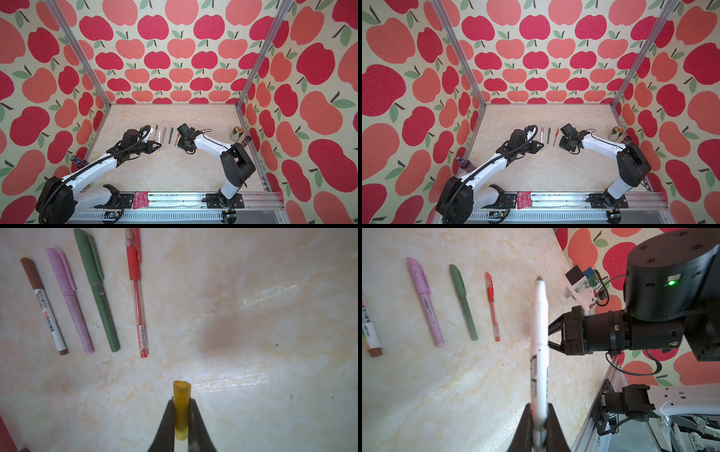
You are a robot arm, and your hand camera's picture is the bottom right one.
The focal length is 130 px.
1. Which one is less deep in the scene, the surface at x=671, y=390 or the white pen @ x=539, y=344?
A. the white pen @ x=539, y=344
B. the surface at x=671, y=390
A
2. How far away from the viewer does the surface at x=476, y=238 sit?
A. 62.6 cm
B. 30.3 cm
B
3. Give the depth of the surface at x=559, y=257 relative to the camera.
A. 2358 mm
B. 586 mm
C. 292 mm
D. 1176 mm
B
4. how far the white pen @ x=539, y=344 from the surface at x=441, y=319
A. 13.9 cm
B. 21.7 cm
B
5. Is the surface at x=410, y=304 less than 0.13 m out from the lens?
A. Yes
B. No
B
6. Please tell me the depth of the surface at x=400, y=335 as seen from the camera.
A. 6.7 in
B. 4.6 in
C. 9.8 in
A
